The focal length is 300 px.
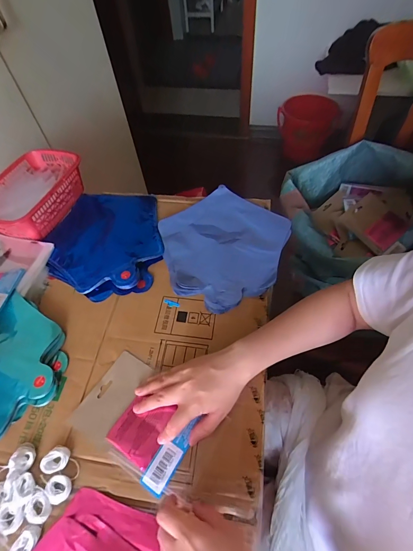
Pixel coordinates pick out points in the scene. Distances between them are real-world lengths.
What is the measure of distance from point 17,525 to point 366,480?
0.374 meters

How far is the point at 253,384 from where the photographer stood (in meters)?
0.410

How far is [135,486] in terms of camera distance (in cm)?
35.0

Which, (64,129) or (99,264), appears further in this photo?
(64,129)

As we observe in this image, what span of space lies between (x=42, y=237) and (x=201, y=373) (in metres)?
0.427

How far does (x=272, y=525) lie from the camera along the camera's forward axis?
424mm

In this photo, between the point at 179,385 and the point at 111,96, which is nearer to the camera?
the point at 179,385

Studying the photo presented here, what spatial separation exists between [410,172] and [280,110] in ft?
5.821

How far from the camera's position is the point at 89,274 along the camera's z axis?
521 mm

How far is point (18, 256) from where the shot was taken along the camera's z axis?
2.123ft

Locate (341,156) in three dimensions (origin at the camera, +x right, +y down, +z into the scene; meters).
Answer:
(0.359, -0.317, 0.787)

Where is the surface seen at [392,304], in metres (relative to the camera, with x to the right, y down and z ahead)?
(0.213, 0.034, 0.339)

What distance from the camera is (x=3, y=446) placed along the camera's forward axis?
38.4 centimetres

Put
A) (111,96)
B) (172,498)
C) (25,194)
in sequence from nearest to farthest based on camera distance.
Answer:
(172,498), (25,194), (111,96)

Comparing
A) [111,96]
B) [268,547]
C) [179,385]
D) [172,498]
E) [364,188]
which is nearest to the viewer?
[172,498]

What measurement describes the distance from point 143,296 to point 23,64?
1.138m

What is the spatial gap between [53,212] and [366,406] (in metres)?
0.600

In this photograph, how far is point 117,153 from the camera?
1445 millimetres

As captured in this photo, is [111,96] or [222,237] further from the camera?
[111,96]

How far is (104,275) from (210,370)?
257mm

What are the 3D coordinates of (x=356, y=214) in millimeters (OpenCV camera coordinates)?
(371, -151, 732)

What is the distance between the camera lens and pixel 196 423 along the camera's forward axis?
36.9 centimetres

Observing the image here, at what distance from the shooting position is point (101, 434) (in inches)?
14.97
